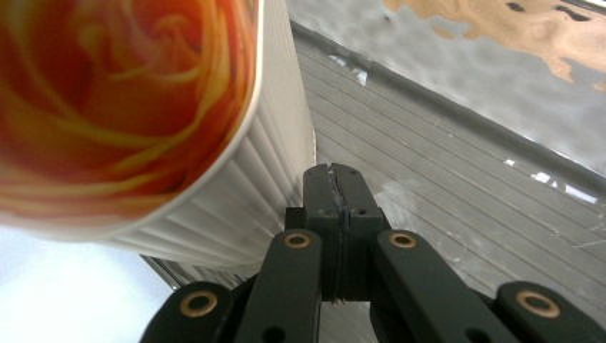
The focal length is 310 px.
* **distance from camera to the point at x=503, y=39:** 131mm
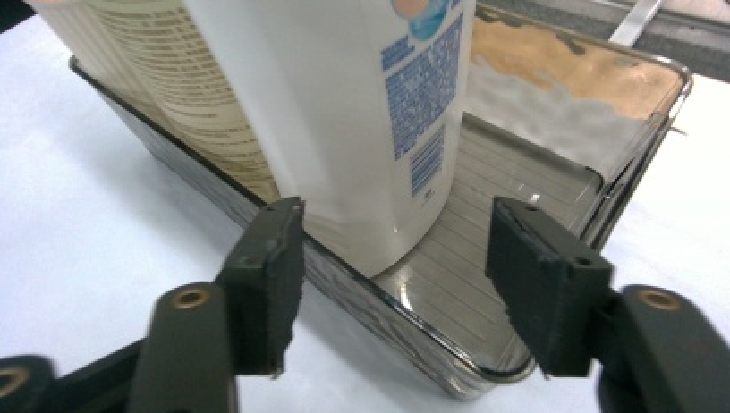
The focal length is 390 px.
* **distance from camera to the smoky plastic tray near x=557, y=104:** 209mm
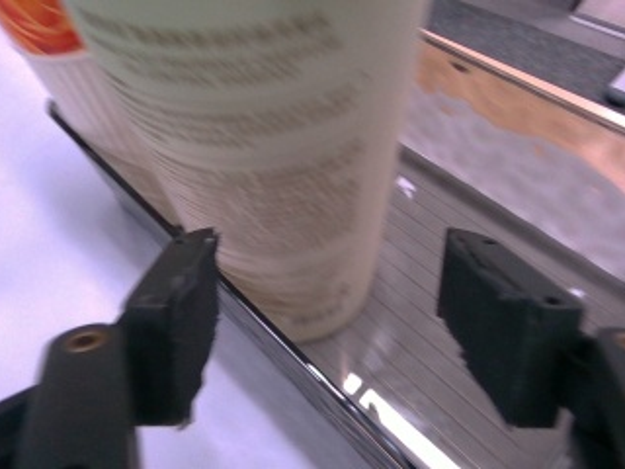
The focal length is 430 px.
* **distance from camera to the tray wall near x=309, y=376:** 132mm
